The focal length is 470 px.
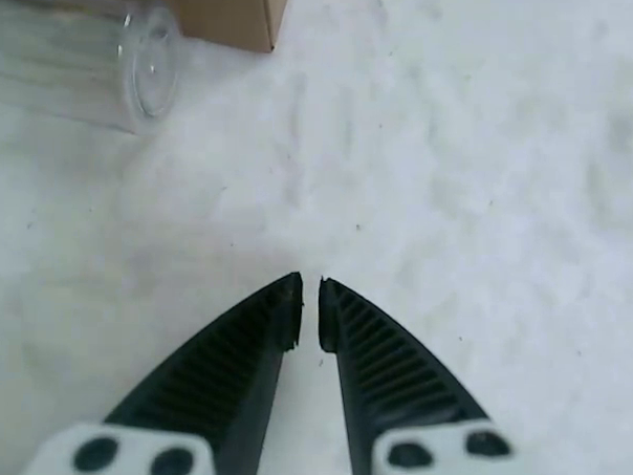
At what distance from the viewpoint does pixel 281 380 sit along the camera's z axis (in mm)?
146

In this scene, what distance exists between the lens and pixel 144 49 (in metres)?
0.159

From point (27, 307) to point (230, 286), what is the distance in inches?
2.42

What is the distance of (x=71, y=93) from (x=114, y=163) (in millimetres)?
28

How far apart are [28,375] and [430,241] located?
13.1 cm

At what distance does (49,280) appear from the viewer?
0.496 ft

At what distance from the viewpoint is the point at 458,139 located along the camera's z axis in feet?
0.541

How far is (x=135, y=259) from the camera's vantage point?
15.3cm

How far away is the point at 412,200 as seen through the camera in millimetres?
161

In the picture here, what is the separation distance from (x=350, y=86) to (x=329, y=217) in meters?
0.048

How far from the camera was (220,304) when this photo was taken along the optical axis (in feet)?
0.496

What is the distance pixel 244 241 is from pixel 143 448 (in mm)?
89

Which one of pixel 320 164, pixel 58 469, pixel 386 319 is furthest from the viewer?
pixel 320 164

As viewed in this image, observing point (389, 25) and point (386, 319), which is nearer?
point (386, 319)

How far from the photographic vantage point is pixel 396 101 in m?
0.167

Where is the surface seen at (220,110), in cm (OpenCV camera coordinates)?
(-3.3, -4.4, 16.5)

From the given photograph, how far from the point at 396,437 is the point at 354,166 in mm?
103

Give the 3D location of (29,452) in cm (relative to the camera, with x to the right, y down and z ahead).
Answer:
(-8.3, 6.2, 14.0)

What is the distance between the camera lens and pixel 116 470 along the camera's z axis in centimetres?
6.9

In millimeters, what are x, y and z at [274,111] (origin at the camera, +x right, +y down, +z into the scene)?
(-15, -44, 166)

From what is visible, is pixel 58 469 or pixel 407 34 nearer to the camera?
pixel 58 469

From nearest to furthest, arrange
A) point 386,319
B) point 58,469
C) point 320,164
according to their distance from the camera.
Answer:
point 58,469 → point 386,319 → point 320,164

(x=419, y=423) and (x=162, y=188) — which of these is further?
(x=162, y=188)
